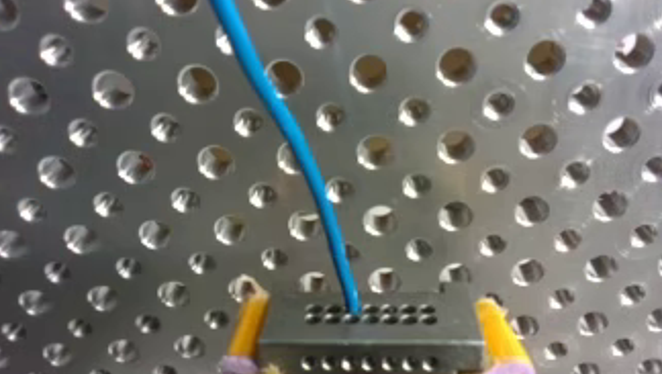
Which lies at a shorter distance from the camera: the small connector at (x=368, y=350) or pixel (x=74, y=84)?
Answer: the small connector at (x=368, y=350)
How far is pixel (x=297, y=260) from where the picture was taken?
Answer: about 0.170 m
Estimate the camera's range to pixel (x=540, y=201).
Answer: about 0.160 m
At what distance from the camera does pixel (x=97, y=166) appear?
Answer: about 0.159 m
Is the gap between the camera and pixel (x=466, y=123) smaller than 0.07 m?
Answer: no
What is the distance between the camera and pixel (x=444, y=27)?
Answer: about 0.139 m
